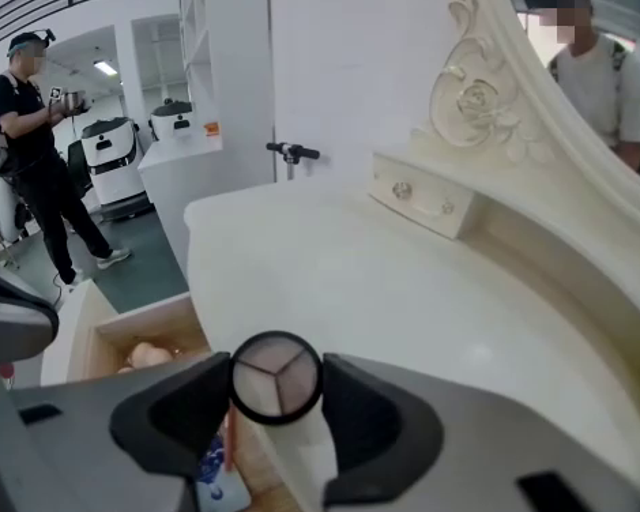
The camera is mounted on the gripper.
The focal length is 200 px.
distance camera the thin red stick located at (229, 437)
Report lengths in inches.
6.9 inches

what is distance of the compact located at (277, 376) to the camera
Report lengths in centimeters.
9.3 centimeters

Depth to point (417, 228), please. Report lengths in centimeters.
29.5 centimeters

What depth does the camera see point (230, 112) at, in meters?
0.672 meters

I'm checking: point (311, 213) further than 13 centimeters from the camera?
Yes

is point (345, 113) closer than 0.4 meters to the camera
No

